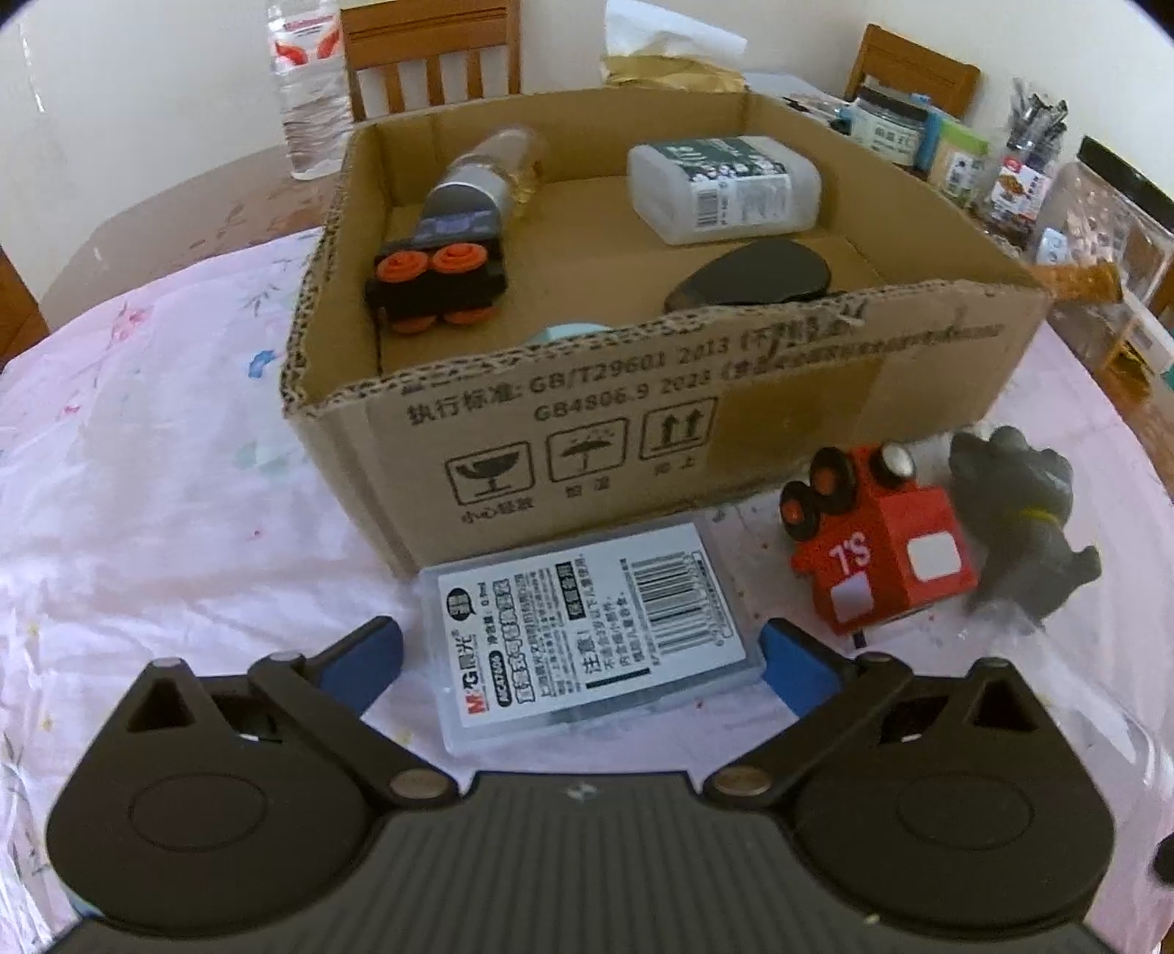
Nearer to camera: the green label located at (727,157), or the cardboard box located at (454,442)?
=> the cardboard box
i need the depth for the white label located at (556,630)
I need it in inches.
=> roughly 5.5 inches
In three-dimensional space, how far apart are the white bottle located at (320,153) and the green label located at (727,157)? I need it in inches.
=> roughly 12.9 inches
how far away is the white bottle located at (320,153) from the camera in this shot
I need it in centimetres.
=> roughly 34.4 centimetres
